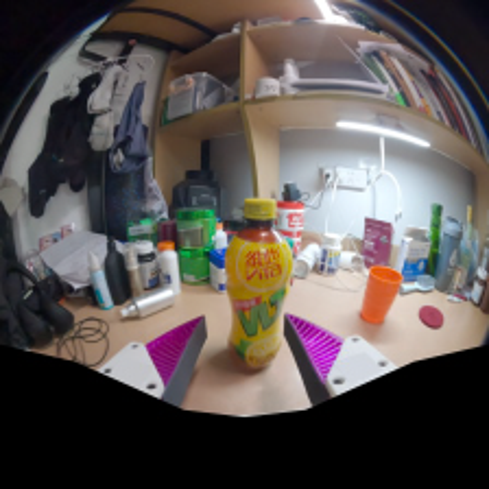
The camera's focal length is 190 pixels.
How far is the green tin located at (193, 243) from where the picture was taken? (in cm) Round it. ~41 centimetres
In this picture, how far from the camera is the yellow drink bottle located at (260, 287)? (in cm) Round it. ~17 centimetres
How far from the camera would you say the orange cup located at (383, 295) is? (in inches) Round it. ~10 inches
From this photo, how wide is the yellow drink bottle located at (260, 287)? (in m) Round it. ~0.06 metres
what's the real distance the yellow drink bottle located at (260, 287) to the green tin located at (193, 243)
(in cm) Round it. ~28 centimetres
